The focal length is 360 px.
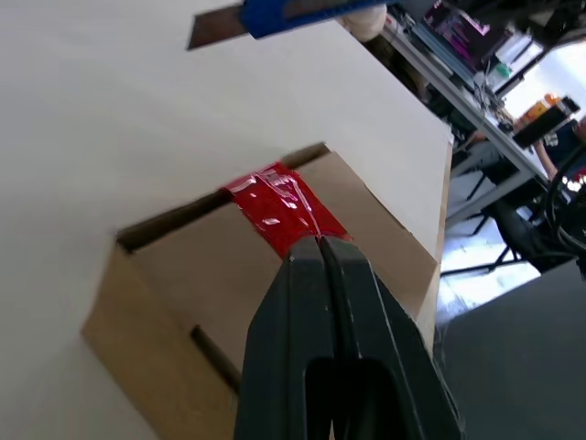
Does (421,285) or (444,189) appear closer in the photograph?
(421,285)

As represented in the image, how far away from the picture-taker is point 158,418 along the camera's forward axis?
119mm

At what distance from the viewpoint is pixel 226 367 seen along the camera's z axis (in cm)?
8.9

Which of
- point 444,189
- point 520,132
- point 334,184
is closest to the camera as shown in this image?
point 334,184

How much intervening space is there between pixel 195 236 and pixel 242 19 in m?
0.074

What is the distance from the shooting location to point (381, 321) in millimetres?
63

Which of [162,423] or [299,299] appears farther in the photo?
[162,423]

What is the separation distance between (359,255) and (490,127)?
1.186 m

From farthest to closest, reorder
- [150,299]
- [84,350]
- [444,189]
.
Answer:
[444,189], [84,350], [150,299]

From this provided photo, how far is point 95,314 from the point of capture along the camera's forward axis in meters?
0.119

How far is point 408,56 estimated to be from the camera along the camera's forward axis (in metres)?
1.053

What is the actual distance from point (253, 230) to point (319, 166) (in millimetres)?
65

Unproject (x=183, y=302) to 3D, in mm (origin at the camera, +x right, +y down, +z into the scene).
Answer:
(-28, 21, 92)

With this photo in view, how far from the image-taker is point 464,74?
3.652 feet

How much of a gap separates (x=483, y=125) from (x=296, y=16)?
1.140 meters

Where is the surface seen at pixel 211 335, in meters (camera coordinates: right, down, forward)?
(-0.020, 0.029, 0.090)

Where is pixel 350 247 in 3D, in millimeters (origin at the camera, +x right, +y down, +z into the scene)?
(13, 6, 83)

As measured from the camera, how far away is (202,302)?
9.5 cm

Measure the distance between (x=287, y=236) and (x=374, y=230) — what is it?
48mm

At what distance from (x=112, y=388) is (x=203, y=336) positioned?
0.060 m

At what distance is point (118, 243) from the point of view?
96 millimetres

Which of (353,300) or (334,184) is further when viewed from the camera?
(334,184)

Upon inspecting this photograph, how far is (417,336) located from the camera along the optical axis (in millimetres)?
63
